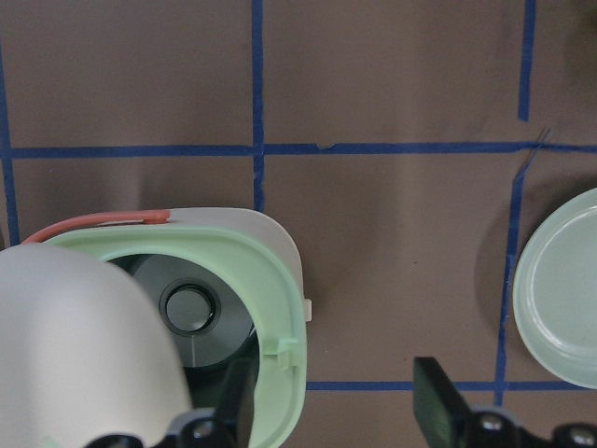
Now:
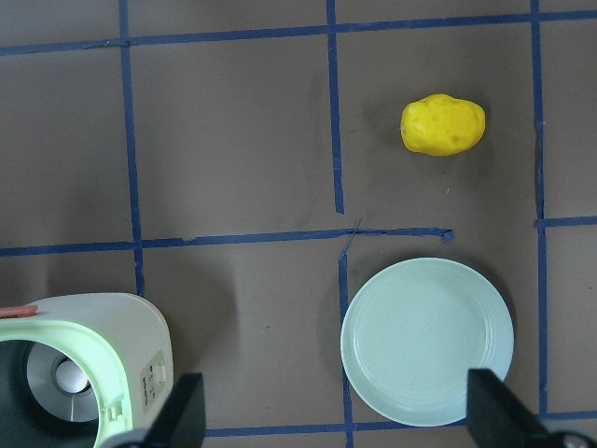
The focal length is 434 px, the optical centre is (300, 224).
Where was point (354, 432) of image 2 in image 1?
[505, 392]
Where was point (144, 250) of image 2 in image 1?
[266, 157]
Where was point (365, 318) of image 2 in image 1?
[544, 256]
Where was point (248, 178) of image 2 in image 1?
[408, 68]
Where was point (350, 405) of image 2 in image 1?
[504, 361]
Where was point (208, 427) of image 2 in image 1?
[331, 377]
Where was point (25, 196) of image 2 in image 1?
[114, 79]
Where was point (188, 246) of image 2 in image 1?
[324, 155]
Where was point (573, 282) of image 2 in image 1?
out of view
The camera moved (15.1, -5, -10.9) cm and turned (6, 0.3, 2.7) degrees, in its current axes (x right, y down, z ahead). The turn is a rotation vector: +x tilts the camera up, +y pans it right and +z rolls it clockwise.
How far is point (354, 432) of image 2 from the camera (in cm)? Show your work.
Same point in image 1: (505, 392)
Lens distortion: small
Corrected for the turn = (505, 392) rotated by (-6, -0.3, -2.7) degrees = (521, 436)
Shift in x = 521 - 354 = 167 px
Pixels from centre = 521 - 300 = 221 px
Depth = (focal length * move right - pixels from centre * move ahead) / shift = (434 * 15.1 - 221 * (-10.9)) / 167 = (6553.4 - (-2408.9)) / 167 = 8962.3 / 167 = 53.7 cm
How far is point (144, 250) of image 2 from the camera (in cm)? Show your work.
Same point in image 1: (266, 157)
Lens distortion: small
Corrected for the turn = (266, 157) rotated by (-6, -0.3, -2.7) degrees = (262, 205)
Shift in x = 262 - 144 = 118 px
Pixels from centre = 262 - 300 = -38 px
Depth = (focal length * move right - pixels from centre * move ahead) / shift = (434 * 15.1 - (-38) * (-10.9)) / 118 = (6553.4 - 414.2) / 118 = 6139.2 / 118 = 52.0 cm
